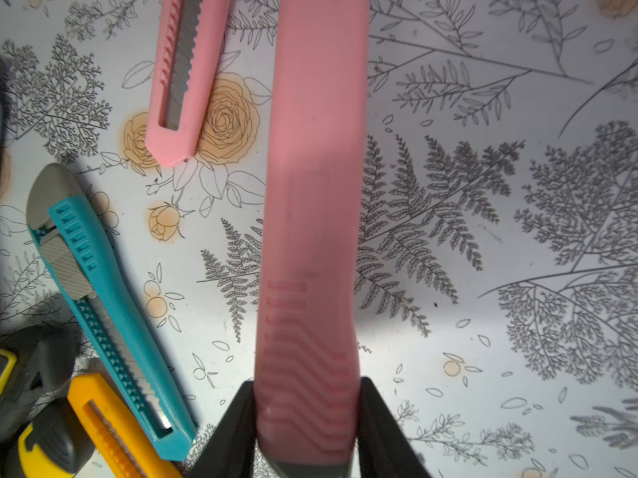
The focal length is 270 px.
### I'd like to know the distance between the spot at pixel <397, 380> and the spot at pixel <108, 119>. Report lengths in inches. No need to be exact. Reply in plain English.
Close to 8in.

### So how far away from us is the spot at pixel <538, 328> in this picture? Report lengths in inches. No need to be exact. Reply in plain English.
I'd estimate 5in.

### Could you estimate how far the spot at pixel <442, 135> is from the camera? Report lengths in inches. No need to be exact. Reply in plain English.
5in.

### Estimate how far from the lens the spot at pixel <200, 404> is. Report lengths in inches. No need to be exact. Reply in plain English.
Its depth is about 6in.

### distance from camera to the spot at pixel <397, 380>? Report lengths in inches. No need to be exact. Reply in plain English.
Its depth is about 5in.

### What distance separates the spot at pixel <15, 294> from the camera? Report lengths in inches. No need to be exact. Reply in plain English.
Estimated at 6in.

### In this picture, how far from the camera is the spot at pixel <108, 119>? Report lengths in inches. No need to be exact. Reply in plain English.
I'd estimate 5in.

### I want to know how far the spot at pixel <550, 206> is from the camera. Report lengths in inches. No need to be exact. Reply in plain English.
5in, roughly.

